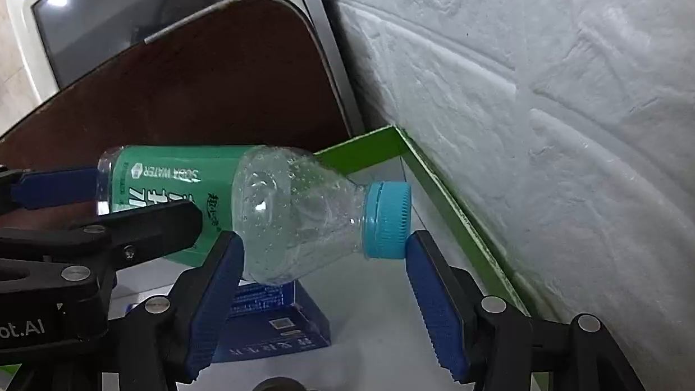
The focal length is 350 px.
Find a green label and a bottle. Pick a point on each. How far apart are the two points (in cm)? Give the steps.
Green label: at (148, 175), depth ≈ 12.7 cm
Bottle: at (298, 216), depth ≈ 11.5 cm
Offset across the image ≈ 6.3 cm
Depth offset = 12.7 - 11.5 = 1.2 cm
Total distance = √(offset across the image² + depth offset²) = √(6.3² + 1.2²) = 6.4 cm
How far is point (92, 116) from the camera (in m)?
0.171
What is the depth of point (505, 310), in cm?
6.9
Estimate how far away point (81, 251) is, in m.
0.070
